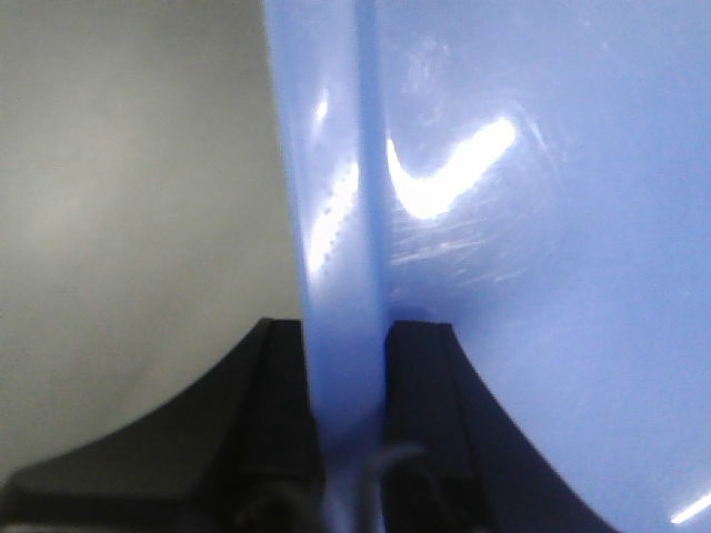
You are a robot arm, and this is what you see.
point 447,342 distance from lens = 4.0 inches.
distance camera to point 433,495 = 2.7 inches.
direct distance point 433,495–point 592,27 = 4.2 inches.
viewer distance to point 592,27 = 4.9 inches.
camera depth of point 351,88 = 3.3 inches.
shallower of point 657,513 and point 600,76 = Point 600,76.
